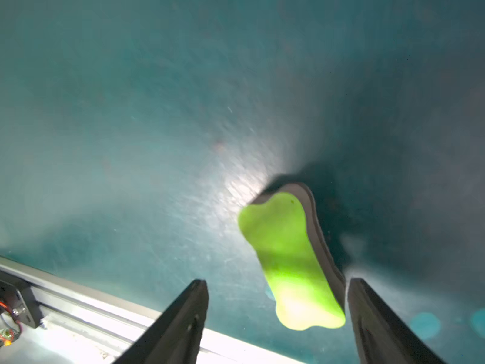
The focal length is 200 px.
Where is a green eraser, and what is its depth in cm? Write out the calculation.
Location: (277, 221)
Edge pixels: (269, 194), (320, 326)
Apparent span = √((320 − 269)² + (326 − 194)²) = 142 px
Physical span ≈ 6.5 cm
Distance from the camera = focal length × physical span ÷ apparent span = 200 × 6.5 ÷ 142 = 9.2 cm
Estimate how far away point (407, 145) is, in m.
0.09
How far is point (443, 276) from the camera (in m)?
0.10
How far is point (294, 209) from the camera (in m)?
0.09
